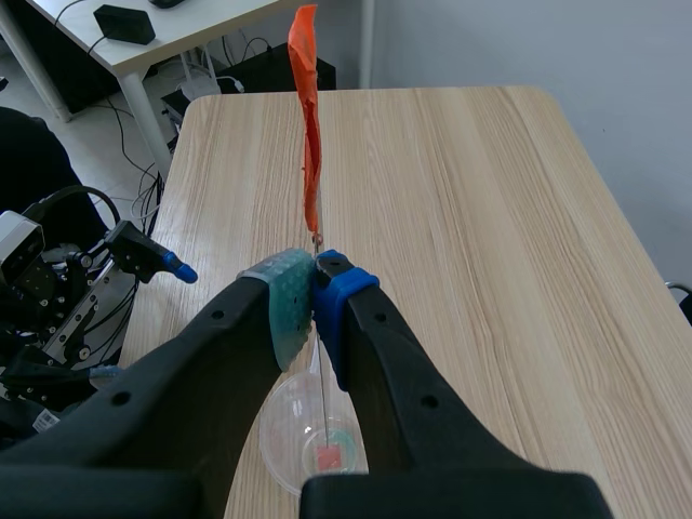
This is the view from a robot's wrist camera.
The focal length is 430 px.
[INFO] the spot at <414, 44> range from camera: 127 centimetres
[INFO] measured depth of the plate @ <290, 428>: 39 centimetres
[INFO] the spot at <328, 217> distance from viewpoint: 54 centimetres
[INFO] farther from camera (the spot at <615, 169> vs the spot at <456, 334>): The spot at <615, 169>
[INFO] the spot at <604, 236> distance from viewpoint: 52 centimetres
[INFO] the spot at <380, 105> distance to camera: 68 centimetres
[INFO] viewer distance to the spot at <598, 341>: 44 centimetres
